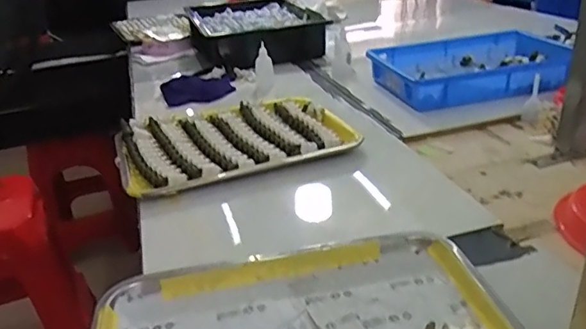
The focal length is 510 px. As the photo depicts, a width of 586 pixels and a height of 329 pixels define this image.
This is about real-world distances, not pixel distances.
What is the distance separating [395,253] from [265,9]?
1.194m

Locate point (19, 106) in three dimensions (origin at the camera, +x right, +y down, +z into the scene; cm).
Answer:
(-85.4, -18.1, 160.2)

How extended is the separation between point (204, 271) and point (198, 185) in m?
0.198

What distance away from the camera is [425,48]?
1.106m

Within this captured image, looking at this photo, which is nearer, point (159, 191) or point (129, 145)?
point (159, 191)

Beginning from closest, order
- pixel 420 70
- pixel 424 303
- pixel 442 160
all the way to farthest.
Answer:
pixel 424 303, pixel 442 160, pixel 420 70

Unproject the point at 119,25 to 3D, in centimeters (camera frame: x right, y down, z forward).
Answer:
(-57.3, -46.1, 169.6)

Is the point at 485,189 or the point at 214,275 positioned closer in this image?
the point at 214,275

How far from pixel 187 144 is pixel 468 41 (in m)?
0.681

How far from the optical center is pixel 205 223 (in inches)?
28.89

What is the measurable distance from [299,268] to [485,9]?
1965mm

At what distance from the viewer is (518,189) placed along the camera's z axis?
0.668 m

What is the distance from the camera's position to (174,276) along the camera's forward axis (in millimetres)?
505

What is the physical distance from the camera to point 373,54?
1.060m

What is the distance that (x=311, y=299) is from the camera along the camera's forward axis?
48.6cm

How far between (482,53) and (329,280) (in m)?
0.811

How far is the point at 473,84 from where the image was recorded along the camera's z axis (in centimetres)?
91.5

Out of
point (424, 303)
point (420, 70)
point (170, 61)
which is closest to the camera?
point (424, 303)

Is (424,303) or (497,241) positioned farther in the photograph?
(497,241)

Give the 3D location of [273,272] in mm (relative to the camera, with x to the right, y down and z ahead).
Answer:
(-20, 109, 514)

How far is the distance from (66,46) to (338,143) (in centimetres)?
157.7

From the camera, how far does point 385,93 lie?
1053mm

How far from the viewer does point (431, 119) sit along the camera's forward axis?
96.0cm
